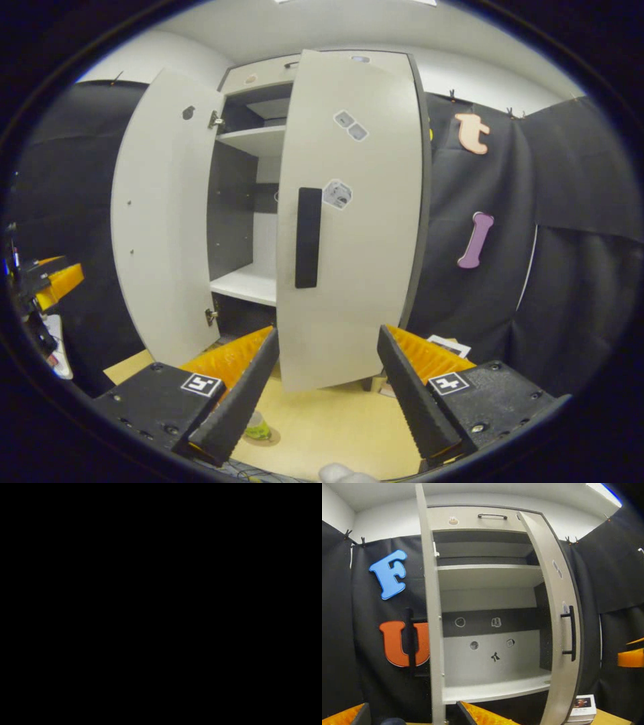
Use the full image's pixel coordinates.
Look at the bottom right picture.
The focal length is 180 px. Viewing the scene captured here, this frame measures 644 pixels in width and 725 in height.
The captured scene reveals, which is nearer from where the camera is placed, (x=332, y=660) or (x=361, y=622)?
(x=332, y=660)

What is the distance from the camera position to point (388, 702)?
78.6 centimetres

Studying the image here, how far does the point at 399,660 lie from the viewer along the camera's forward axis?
0.87 m

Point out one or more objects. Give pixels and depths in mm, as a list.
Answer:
- cabinet [489, 609]: 764 mm

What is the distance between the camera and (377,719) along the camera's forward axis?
0.73 metres

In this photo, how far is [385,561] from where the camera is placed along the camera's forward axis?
0.99 m

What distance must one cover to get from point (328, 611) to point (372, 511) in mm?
1475

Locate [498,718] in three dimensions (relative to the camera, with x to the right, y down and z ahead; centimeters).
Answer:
(2.2, 9.5, 10.8)

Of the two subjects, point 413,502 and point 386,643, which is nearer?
point 386,643

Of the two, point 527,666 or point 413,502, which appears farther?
point 413,502

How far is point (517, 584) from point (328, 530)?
1.08 meters

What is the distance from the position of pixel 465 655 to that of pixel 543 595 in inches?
18.02

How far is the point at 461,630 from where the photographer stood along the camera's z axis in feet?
2.34

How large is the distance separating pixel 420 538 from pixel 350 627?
2.705ft

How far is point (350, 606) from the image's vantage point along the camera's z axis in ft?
2.64

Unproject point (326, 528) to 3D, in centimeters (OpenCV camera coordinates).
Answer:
(-80.6, -56.8, 61.4)

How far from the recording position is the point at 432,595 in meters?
0.23

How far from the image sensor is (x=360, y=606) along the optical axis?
86.3 cm
